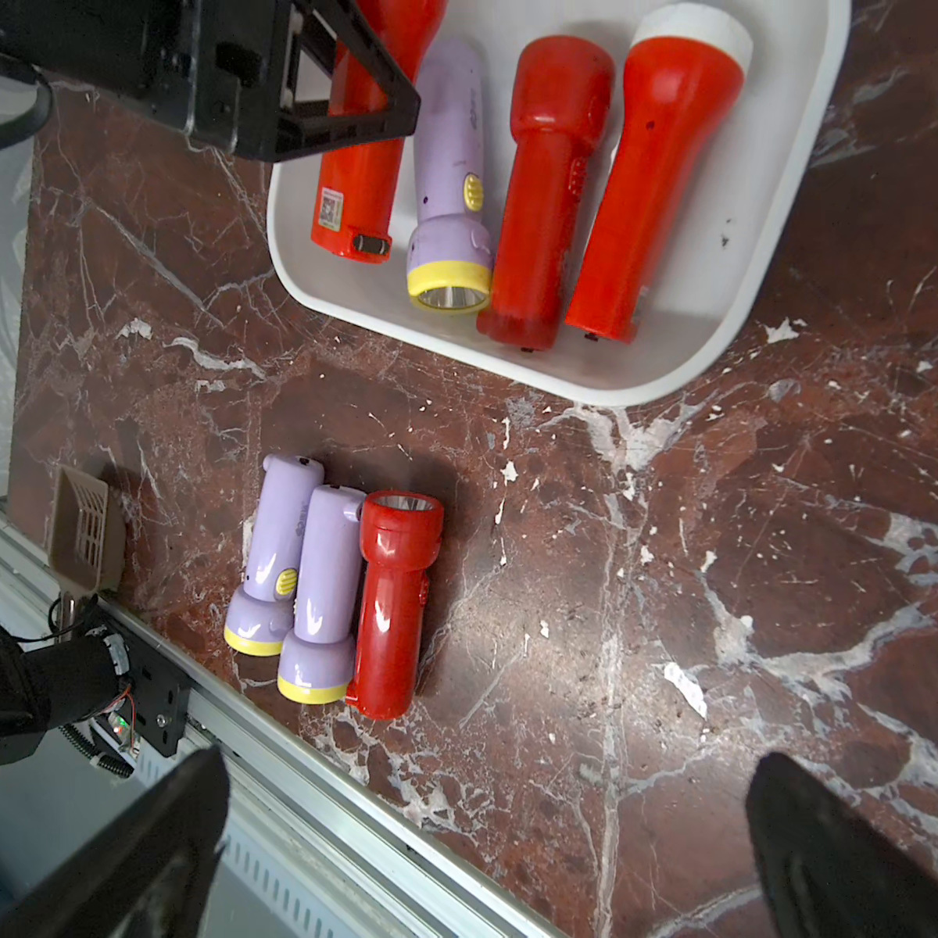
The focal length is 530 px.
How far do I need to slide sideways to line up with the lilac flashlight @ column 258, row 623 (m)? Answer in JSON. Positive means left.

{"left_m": 0.145}

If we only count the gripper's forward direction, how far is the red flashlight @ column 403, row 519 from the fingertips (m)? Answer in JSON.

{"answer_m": 0.180}

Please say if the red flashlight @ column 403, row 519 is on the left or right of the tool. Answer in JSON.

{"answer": "left"}

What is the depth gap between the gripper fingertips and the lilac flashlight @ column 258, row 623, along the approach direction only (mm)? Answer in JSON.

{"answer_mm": 198}

